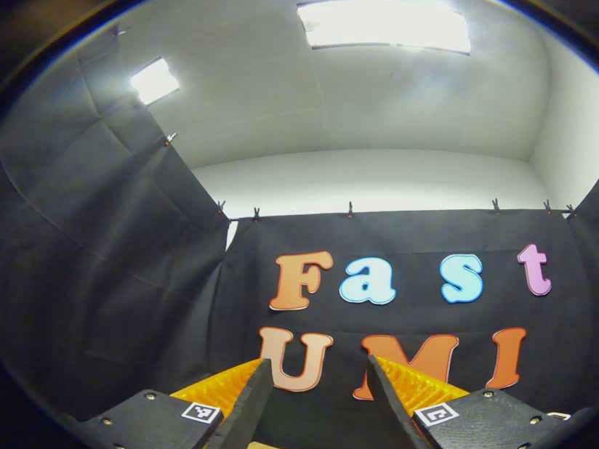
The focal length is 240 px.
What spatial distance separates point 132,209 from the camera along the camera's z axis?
53.1cm

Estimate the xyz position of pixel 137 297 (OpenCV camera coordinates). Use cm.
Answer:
(-46.2, 21.7, 50.8)

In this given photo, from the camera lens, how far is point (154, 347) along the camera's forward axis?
1.658 feet

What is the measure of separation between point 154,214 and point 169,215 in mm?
65

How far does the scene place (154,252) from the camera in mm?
604

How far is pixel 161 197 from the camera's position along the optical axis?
643mm

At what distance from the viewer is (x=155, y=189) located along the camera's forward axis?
0.620m

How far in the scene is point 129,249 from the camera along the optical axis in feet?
1.682

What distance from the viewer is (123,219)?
1.623ft

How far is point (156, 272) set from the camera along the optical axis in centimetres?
59.9

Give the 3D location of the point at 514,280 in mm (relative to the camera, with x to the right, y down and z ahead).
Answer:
(728, 199, 515)

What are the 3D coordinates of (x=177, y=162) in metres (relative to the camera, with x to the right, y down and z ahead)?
(-0.431, -0.255, 0.717)

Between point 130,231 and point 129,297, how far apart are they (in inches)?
8.02

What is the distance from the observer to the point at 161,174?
0.642 meters

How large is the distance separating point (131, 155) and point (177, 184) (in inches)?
8.91

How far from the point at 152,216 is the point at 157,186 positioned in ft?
0.362
